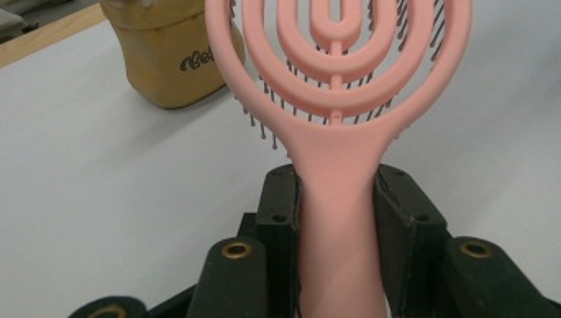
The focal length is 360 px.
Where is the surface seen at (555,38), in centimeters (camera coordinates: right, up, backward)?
(20.5, 9.0, -25.7)

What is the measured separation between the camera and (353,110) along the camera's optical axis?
3.25 inches

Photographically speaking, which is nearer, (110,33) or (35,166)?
(35,166)

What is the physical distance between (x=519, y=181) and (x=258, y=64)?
0.556ft

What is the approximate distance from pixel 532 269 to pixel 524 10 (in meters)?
0.23

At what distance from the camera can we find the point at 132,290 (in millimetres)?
171

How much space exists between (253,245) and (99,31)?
345 mm

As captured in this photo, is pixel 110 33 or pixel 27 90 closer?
pixel 27 90

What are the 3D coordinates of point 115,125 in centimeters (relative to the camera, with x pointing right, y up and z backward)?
(-11.4, 2.3, -25.2)

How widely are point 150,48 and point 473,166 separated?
0.657 feet

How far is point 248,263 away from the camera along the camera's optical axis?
0.06 m

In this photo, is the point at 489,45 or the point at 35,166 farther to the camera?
the point at 489,45

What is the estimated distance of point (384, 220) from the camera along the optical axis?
78mm

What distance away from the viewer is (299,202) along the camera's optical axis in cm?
8.1

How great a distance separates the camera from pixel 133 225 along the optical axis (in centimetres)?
19.5

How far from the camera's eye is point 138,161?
226 millimetres

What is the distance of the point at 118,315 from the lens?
0.187 feet
